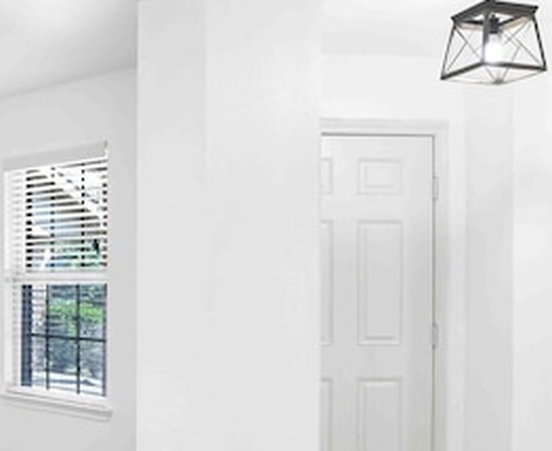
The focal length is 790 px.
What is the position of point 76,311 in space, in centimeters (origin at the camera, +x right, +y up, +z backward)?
(-123, -54, -481)

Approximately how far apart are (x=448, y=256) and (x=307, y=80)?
6.78ft

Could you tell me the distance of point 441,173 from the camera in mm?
4083

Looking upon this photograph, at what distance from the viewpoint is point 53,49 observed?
408cm

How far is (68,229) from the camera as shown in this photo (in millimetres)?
4833

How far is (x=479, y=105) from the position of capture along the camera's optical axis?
3.97 metres

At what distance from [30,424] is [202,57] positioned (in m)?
3.62

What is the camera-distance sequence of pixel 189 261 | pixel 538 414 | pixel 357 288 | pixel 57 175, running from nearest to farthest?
pixel 189 261 → pixel 538 414 → pixel 357 288 → pixel 57 175

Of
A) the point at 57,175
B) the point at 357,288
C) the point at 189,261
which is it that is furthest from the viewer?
the point at 57,175

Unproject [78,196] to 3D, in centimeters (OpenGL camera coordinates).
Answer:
(-120, 17, -480)

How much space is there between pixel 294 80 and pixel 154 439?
1.04 meters

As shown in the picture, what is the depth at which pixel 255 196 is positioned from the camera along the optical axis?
2.03 m

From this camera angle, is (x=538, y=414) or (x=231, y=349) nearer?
(x=231, y=349)

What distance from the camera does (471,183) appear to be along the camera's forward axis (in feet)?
13.2

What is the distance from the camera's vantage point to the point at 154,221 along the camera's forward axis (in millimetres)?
1962

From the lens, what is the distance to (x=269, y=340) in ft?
6.76

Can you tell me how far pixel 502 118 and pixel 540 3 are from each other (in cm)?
58

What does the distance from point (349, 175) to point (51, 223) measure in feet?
6.51

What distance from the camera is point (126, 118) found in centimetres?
447

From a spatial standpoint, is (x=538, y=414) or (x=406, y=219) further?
(x=406, y=219)

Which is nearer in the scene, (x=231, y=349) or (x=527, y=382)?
(x=231, y=349)

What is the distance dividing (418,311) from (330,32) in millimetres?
1476

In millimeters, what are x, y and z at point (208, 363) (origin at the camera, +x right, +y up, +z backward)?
(-161, -332, -1851)
